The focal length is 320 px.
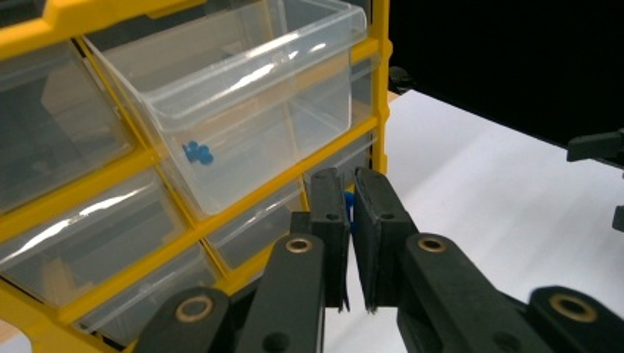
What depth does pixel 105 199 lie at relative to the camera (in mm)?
223

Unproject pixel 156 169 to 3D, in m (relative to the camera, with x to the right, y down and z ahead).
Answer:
(-0.117, -0.005, 0.239)

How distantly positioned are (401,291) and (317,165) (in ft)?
0.918

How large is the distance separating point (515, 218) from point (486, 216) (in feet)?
0.113

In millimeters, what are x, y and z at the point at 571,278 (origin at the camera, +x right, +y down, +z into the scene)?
(276, 109, 338)

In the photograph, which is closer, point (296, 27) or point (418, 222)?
point (296, 27)

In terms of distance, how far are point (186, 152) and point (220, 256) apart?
215 mm

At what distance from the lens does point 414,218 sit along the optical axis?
0.419 m

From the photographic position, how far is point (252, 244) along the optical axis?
365 millimetres

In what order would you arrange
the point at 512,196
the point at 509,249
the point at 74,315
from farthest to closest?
the point at 512,196, the point at 509,249, the point at 74,315

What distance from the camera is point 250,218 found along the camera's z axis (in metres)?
0.325

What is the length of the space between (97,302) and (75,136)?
146 millimetres

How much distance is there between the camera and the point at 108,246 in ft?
0.819

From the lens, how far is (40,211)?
7.92 inches

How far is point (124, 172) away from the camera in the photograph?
223 mm

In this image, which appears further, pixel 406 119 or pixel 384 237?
pixel 406 119

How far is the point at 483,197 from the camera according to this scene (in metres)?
0.428

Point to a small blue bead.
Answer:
(348, 200)
